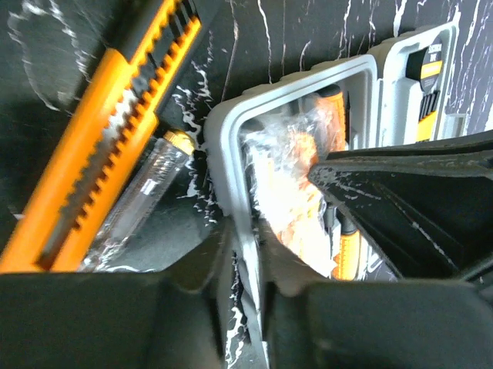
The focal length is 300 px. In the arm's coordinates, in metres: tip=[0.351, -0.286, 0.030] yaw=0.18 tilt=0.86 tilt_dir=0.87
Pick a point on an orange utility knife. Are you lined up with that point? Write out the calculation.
Orange utility knife: at (108, 131)
Spot straight below the gripper: (243, 226)
Offset right in the picture ≈ -0.054 m
Offset up in the picture ≈ 0.051 m
Picture right, in the arm's axes = (cos(yaw), sin(yaw)) = (cos(0.18), sin(0.18)) = (0.984, 0.179)
Picture up, in the arm's axes = (-sin(yaw), cos(yaw)) = (-0.179, 0.984)
Move = offset right * picture right + offset up * picture up = -0.054 * (0.984, 0.179) + 0.051 * (-0.179, 0.984) = (-0.062, 0.041) m
New position = tip + move = (0.351, -0.286) + (-0.062, 0.041) = (0.289, -0.245) m
Distance to move = sqrt((-0.062)^2 + 0.041^2) = 0.074 m
Lined up (within 0.02 m)? 0.074 >= 0.02, so no
